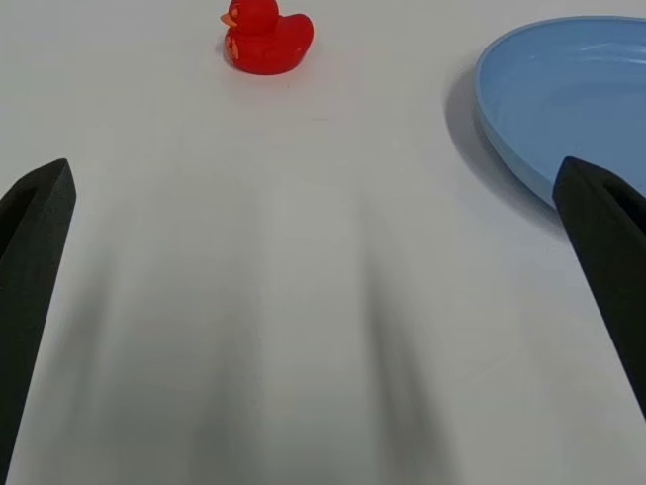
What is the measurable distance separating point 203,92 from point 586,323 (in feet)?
0.71

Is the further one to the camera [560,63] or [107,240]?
[560,63]

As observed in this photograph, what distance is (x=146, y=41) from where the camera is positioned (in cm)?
37.6

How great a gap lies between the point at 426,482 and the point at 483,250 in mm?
106

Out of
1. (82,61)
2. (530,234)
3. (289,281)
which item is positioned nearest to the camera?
(289,281)

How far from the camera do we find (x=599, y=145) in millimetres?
324

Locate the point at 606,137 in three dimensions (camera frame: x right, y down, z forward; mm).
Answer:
(143, -54, 331)

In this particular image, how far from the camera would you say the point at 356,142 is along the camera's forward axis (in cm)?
31.7

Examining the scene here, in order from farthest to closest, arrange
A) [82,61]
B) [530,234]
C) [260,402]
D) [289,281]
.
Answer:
[82,61]
[530,234]
[289,281]
[260,402]

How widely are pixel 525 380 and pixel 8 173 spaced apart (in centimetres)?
23.3

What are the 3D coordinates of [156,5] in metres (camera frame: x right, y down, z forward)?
(-0.111, -0.158, 0.410)

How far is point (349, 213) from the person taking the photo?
280mm

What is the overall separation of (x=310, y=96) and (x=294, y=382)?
0.18 metres

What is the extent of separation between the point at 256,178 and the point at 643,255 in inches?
8.33

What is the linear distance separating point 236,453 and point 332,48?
264mm

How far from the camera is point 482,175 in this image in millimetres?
305

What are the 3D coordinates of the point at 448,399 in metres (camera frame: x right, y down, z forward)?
(0.041, 0.052, 0.218)

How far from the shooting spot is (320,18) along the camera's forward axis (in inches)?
16.16

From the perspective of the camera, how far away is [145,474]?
190mm

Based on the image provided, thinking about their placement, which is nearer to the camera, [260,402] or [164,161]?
[260,402]

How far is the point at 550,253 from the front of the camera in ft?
0.89

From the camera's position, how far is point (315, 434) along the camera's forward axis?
205 millimetres

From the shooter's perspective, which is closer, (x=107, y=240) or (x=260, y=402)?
(x=260, y=402)
